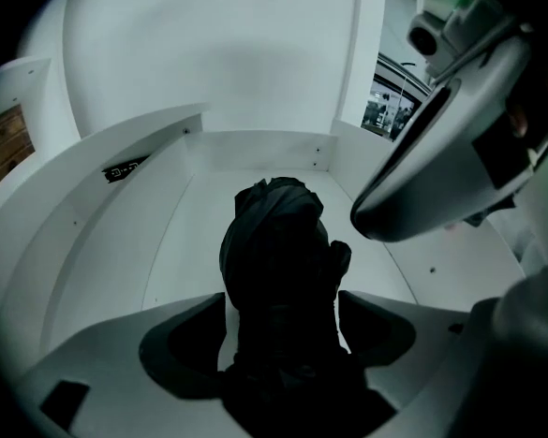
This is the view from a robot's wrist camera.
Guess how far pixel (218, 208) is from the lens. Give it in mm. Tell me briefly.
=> Pixel (218, 208) is at a depth of 203 millimetres.
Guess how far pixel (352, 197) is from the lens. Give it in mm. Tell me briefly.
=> Pixel (352, 197) is at a depth of 235 millimetres.
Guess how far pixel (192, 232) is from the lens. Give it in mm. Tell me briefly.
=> Pixel (192, 232) is at a depth of 170 millimetres.
